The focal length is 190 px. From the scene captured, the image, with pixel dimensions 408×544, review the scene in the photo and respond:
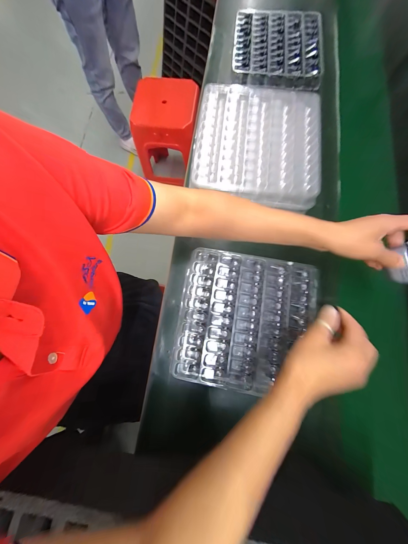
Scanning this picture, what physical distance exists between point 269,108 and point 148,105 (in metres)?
0.746

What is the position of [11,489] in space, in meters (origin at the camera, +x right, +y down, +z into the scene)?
(-0.220, 0.248, 0.213)

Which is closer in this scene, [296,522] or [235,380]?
[296,522]

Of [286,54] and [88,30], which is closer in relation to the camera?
[286,54]

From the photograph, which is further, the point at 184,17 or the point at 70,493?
the point at 184,17

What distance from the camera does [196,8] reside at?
1.069m

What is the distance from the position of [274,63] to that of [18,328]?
0.823 meters

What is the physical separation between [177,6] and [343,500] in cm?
213.6

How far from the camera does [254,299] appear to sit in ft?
1.263

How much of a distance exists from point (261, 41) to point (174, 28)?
115.3 centimetres

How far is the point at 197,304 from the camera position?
40.3 cm

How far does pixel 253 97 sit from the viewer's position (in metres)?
0.410

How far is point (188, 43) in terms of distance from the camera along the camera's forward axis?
3.975ft

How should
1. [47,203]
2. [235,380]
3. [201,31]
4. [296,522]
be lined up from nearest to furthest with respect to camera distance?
[47,203], [296,522], [235,380], [201,31]

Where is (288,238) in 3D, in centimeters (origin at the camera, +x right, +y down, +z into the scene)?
(13.4, -5.3, 29.4)

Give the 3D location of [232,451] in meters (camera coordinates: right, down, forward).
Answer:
(0.029, 0.185, 0.192)

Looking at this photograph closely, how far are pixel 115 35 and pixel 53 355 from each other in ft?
5.194

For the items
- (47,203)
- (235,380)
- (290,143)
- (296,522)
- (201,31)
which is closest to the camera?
(47,203)

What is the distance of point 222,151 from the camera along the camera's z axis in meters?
0.382

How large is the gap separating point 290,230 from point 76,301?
30.0 cm

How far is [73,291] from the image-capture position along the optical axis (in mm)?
204

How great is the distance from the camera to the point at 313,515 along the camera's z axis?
220 mm

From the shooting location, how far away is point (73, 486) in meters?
0.222
